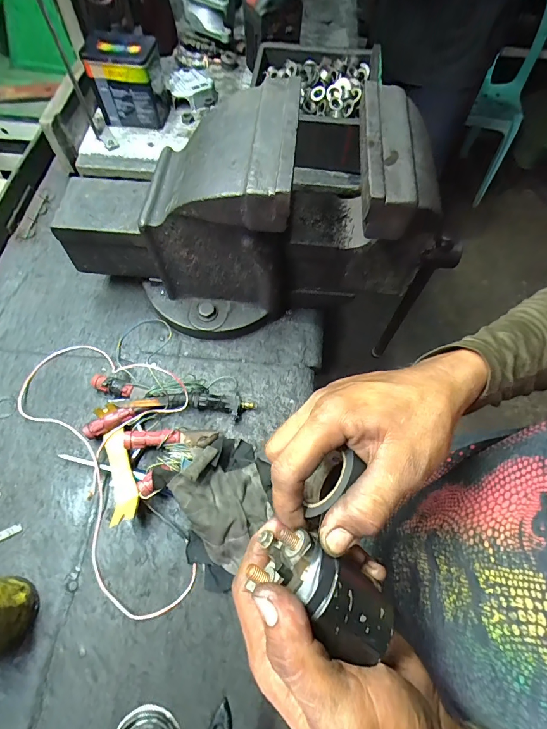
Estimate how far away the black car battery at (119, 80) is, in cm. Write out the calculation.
Edge pixels: (123, 31), (123, 126)
Real size ≈ 19.3 cm
Size in pixels = 126 − 31 = 95 px
Focal length ≈ 360 px
Distance from the camera = focal length × real size / size in pixels = 360 × 19.3 / 95 = 73.1 cm
